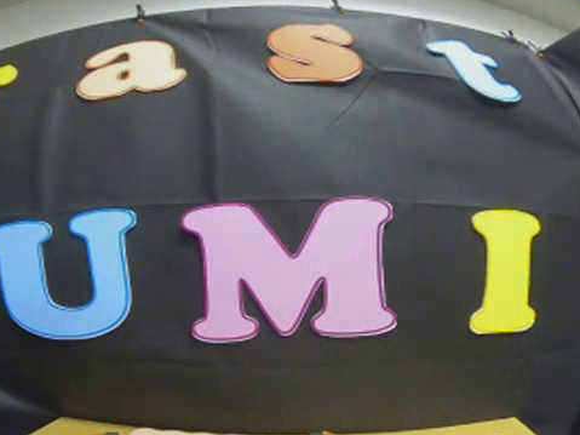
Depth of the point at 424,257 from the viewer? Give it in millimetres. ~587 millimetres
Please report the distance between the lens and the point at 136,338. Give it in millimetres. ~546 millimetres
What depth does the camera see the point at 199,295 at? Give it in millimetres. ~558 millimetres
From where this photo was taken, how far away is the point at 374,402? Give it in millimetres. ~584 millimetres
Please report the distance between the lens and the point at 269,307. Give it in millimetres. ~563 millimetres
Looking at this photo, what's the depth of the point at 367,263? Give it in millimetres. ~574 millimetres
